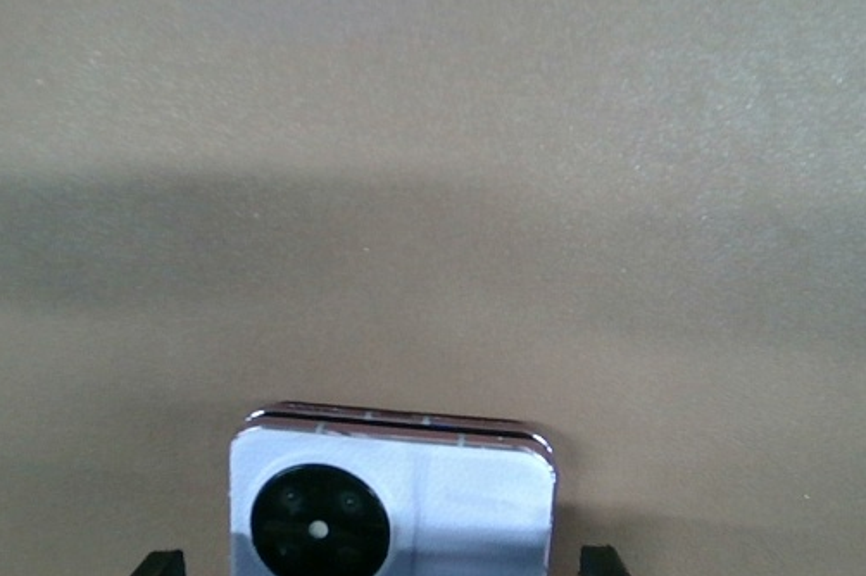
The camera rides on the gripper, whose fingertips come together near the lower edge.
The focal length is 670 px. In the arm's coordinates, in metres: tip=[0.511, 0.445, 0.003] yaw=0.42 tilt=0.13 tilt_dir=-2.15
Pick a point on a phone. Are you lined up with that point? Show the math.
Phone: at (392, 530)
Where the gripper would land: (384, 559)
Gap right in the picture ≈ 0.005 m
Gap up in the picture ≈ 0.016 m
Picture right, in the arm's axes = (cos(yaw), sin(yaw)) = (cos(0.42), sin(0.42)) = (0.913, 0.408)
Picture up, in the arm's axes = (-sin(yaw), cos(yaw)) = (-0.408, 0.913)
Move = gap right * picture right + gap up * picture up = 0.005 * (0.913, 0.408) + 0.016 * (-0.408, 0.913) = (-0.002, 0.017) m
Target = tip + move = (0.511, 0.445) + (-0.002, 0.017) = (0.509, 0.462) m
Length of the move = sqrt((-0.002)^2 + 0.017^2) = 0.017 m
Lined up (within 0.02 m)? 0.017 < 0.02, so yes
